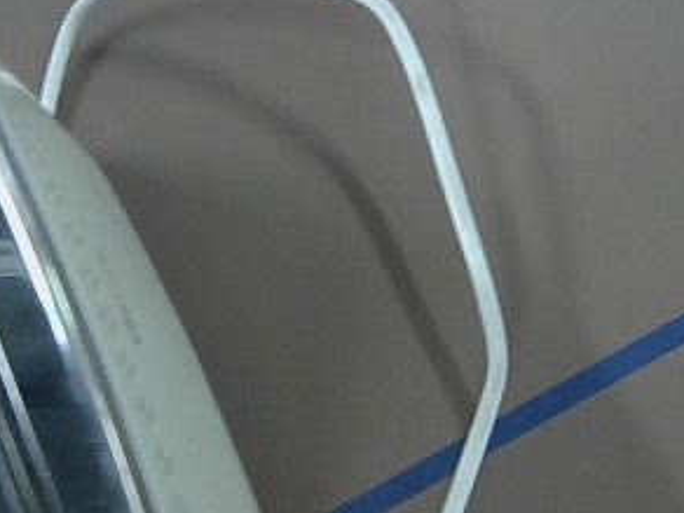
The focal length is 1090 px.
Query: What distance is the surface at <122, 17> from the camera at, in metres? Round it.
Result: Approx. 0.49 m
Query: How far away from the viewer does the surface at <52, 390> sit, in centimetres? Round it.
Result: Approx. 25 cm
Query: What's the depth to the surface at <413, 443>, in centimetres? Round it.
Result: Approx. 42 cm
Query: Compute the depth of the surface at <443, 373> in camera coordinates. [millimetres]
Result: Approx. 430 mm
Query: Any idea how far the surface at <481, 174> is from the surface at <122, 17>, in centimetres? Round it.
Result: Approx. 18 cm
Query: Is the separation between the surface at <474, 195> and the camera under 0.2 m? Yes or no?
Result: No
